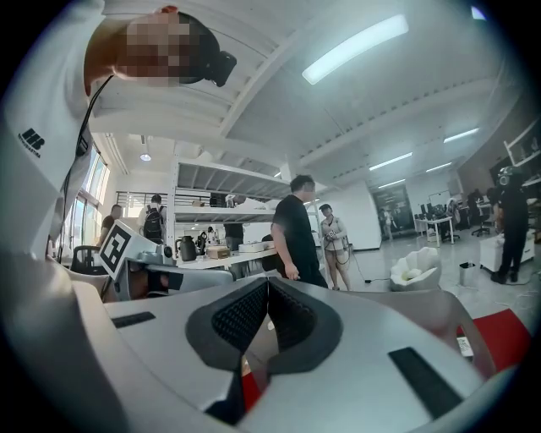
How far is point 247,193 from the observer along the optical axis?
199.5cm

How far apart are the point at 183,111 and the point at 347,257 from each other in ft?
11.48

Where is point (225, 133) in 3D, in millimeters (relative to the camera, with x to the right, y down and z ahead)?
(-674, -1257, 1716)

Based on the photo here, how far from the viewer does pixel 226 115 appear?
1.59 metres

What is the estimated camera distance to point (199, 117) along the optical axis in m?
1.54

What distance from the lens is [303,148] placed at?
8.727 feet

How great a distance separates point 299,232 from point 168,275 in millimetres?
1089

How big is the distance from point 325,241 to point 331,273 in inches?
24.01

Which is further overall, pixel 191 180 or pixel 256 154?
pixel 256 154

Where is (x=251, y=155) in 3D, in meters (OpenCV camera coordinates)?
(-0.337, -1.145, 2.312)

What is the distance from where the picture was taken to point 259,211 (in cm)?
141.0

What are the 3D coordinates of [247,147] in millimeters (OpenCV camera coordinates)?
(-393, -1216, 2138)

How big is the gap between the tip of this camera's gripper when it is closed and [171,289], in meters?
0.12

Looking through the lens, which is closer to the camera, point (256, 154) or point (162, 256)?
point (162, 256)

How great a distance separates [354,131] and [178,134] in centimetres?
311.9

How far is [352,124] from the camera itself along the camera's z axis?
1.89m

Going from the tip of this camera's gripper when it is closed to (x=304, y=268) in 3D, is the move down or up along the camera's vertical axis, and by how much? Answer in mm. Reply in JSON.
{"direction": "down", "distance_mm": 439}

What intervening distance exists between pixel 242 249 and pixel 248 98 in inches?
70.25

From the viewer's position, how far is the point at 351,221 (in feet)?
16.51

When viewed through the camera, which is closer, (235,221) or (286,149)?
(235,221)

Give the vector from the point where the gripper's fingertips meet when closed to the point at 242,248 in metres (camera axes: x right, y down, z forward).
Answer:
(-0.283, 0.312, 1.233)

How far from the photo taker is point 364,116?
5.388 feet

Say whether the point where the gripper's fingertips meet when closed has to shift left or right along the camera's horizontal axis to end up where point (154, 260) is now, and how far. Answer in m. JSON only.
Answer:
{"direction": "left", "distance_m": 0.168}

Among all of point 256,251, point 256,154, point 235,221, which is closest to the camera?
point 256,251

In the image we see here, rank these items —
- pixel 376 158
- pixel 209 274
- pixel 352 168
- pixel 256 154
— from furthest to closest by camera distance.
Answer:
pixel 352 168 → pixel 376 158 → pixel 256 154 → pixel 209 274

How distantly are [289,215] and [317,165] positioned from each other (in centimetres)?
302.2

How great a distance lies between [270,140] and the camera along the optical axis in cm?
234.6
